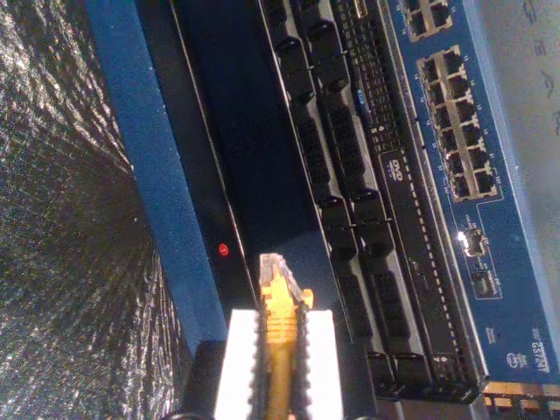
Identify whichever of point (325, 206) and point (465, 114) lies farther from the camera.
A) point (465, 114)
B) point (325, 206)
B

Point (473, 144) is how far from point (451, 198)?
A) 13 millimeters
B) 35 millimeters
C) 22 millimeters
B

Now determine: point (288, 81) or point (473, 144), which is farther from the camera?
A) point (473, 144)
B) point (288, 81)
B

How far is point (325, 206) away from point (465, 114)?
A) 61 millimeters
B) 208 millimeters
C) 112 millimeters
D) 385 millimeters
C

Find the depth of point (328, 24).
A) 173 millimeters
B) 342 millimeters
B

